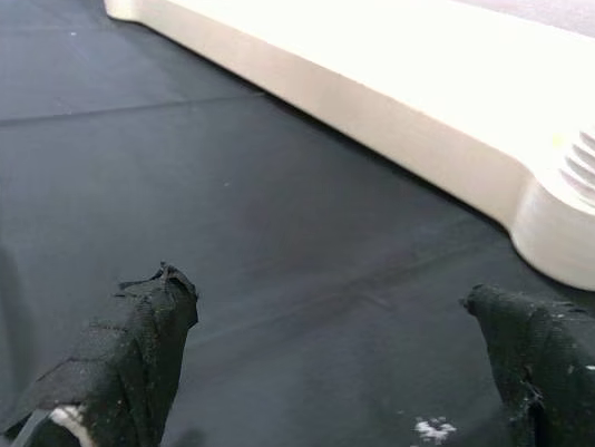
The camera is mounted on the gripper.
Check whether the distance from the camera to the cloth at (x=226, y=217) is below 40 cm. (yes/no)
Yes.

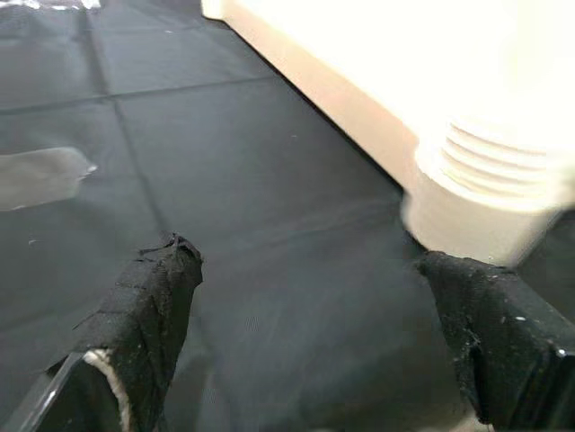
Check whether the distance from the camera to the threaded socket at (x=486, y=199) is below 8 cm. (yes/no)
No.

